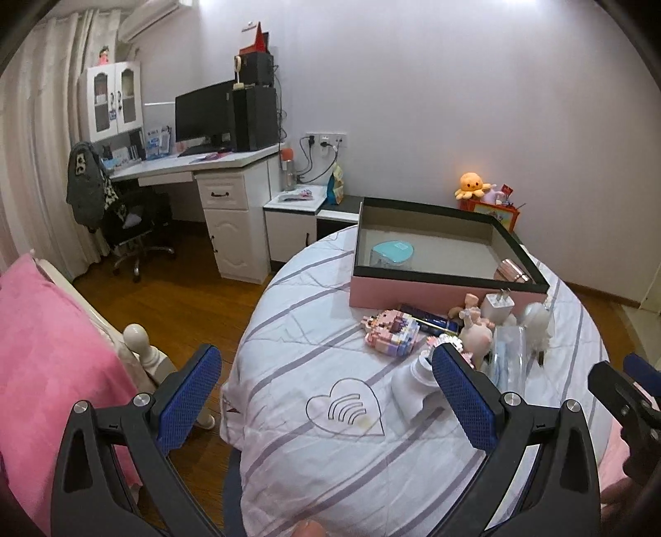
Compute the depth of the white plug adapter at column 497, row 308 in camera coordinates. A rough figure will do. The camera is 24 cm from the white plug adapter at column 497, row 308.
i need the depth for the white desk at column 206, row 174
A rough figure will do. Roughly 111 cm from the viewpoint.
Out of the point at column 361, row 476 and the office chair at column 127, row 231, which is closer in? The point at column 361, row 476 is the nearer one.
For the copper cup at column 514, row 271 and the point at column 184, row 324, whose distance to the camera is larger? The point at column 184, row 324 is deeper.
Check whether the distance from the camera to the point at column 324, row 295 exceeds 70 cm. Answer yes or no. No
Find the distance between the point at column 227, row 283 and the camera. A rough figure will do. I'd estimate 147 cm.
